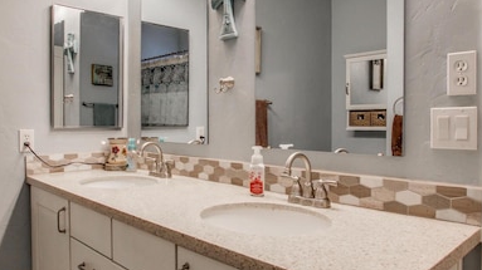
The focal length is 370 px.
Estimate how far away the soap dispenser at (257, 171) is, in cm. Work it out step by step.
Endpoints: (256, 145), (256, 196)
True size ≈ 18.9 cm
Apparent size = 196 - 145 = 51 px
Distance = focal length × true size / apparent size = 370 × 18.9 / 51 = 137.1 cm
